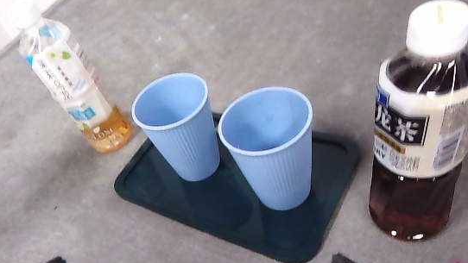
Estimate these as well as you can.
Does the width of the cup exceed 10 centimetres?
No.
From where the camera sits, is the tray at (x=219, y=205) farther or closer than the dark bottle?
farther
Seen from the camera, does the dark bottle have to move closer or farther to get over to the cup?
farther
